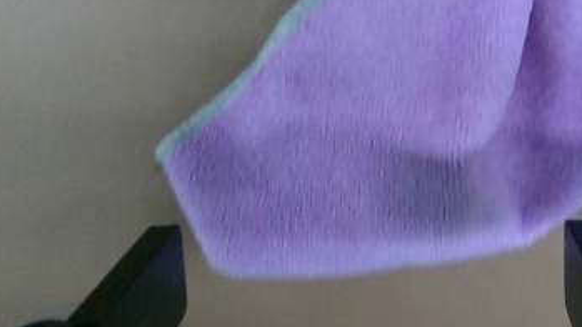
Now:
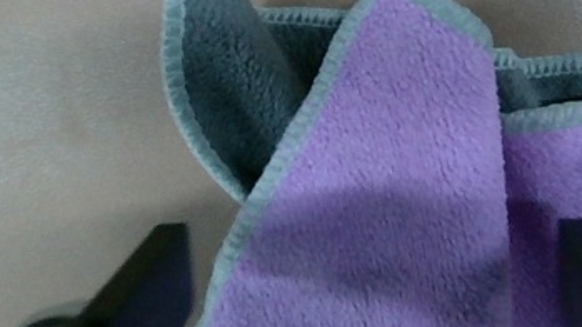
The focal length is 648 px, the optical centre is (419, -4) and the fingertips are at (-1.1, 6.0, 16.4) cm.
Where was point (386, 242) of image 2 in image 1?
[430, 26]
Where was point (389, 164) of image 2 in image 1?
out of view
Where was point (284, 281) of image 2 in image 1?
[338, 42]
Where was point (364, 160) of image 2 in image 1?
out of view
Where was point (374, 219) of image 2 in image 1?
[424, 6]
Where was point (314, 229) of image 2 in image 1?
[375, 5]
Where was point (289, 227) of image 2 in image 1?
[355, 0]
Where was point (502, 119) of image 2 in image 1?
out of view
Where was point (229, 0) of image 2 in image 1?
out of view
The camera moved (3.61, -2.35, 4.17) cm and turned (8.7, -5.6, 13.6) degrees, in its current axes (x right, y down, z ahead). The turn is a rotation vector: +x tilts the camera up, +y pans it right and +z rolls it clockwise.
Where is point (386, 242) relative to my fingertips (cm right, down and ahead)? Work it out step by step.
In image 1: (430, 26)
Lens distortion: small
Without the rotation = (430, 26) rotated by (-8.7, 5.6, -13.6) degrees = (513, 115)
Shift in x = 513 - 386 = 127 px
Pixels from centre = 513 - 419 = 94 px
Depth = (focal length * move right - pixels from centre * move ahead) / shift = (648 * 3.61 - 94 * 4.17) / 127 = (2339.28 - 391.98) / 127 = 1947.3 / 127 = 15.3 cm
Right of the camera = (x - centre x) * depth / focal length = (386 - 419) * 15.3 / 648 = -0.8 cm
Down from the camera = (y - centre y) * depth / focal length = (242 - (-4)) * 15.3 / 648 = 5.8 cm
From the fingertips = (right, down, depth) - fingertips = (-0.8, 5.8, 15.3) - (-1.1, 6.0, 16.4) = (0.3, -0.2, -1.1) cm
Would the fingertips close on that exact spot? yes
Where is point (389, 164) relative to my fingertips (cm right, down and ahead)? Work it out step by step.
In image 1: out of view, so can't triangulate
Depth by eye: about 15.0 cm
Right of the camera = (x - centre x) * depth / focal length = (389 - 419) * 15.0 / 648 = -0.7 cm
Down from the camera = (y - centre y) * depth / focal length = (164 - (-4)) * 15.0 / 648 = 3.9 cm
From the fingertips = (right, down, depth) - fingertips = (-0.7, 3.9, 15.0) - (-1.1, 6.0, 16.4) = (0.4, -2.1, -1.4) cm
Would the fingertips close on that exact spot? no
